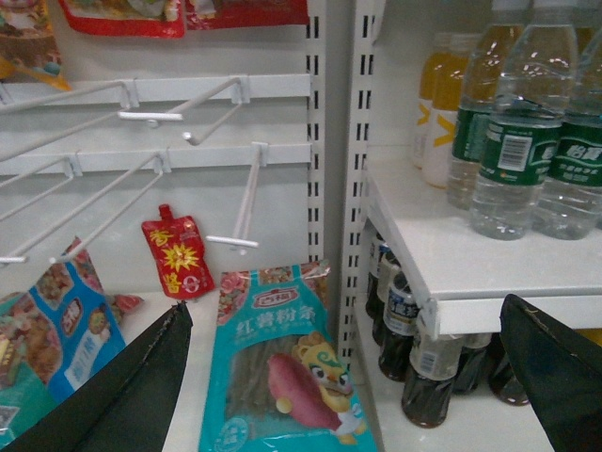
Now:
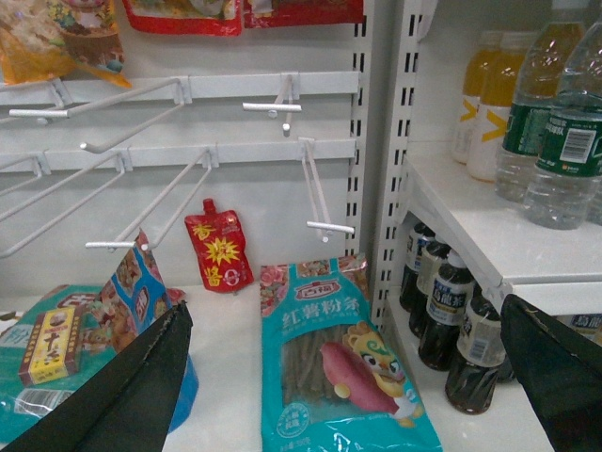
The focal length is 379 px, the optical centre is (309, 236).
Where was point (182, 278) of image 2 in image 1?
[140, 284]
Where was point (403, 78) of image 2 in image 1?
[359, 81]
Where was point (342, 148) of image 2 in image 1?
[298, 152]
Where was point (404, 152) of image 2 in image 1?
[364, 156]
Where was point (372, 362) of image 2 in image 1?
[321, 374]
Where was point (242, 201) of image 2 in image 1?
[200, 207]
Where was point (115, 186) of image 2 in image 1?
[65, 192]
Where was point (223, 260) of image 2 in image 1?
[181, 267]
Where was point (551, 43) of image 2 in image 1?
[492, 45]
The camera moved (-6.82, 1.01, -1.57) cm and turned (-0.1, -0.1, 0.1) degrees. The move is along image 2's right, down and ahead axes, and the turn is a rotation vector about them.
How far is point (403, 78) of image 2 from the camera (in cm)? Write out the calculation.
Match in image 1: (359, 81)
Lens distortion: small
Without the rotation = (359, 81) rotated by (0.1, 0.1, -0.1) degrees = (359, 80)
Shift in x = 359 - 403 = -44 px
Pixels from centre = 359 - 309 = 50 px
Depth = (focal length × move right - pixels from centre × move ahead) / shift = (379 × (-6.82) - 50 × (-1.57)) / (-44) = (-2584.78 - (-78.5)) / (-44) = -2506.28 / (-44) = 57.0 cm
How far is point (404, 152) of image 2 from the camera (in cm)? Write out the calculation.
Match in image 1: (364, 156)
Lens distortion: small
Without the rotation = (364, 156) rotated by (0.1, 0.1, -0.1) degrees = (365, 155)
Shift in x = 365 - 404 = -39 px
Pixels from centre = 365 - 309 = 56 px
Depth = (focal length × move right - pixels from centre × move ahead) / shift = (379 × (-6.82) - 56 × (-1.57)) / (-39) = (-2584.78 - (-87.92)) / (-39) = -2496.86 / (-39) = 64.0 cm
